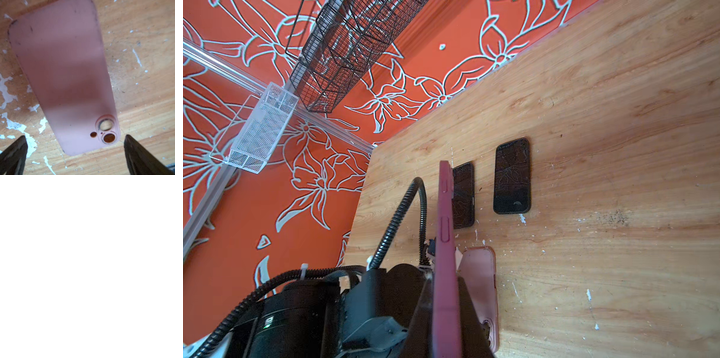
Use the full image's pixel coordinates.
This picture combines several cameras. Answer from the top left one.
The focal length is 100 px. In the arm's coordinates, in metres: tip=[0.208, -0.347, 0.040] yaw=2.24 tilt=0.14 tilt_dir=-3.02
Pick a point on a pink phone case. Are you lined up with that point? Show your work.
Pink phone case: pixel (65, 79)
Going straight down, the gripper lands at: (72, 128)
Gap right in the picture: about -0.006 m
Gap up in the picture: about 0.054 m
Picture right, in the arm's axes = (cos(yaw), sin(yaw)) = (cos(2.24), sin(2.24)) = (-0.620, 0.784)
Picture up, in the arm's axes = (-sin(yaw), cos(yaw)) = (-0.784, -0.620)
Move = gap right * picture right + gap up * picture up = -0.006 * (-0.620, 0.784) + 0.054 * (-0.784, -0.620) = (-0.039, -0.038) m
New position = tip + move = (0.208, -0.347) + (-0.039, -0.038) = (0.169, -0.385) m
Distance to move = sqrt((-0.039)^2 + (-0.038)^2) = 0.054 m
Lined up (within 0.02 m)? 0.054 >= 0.02, so no
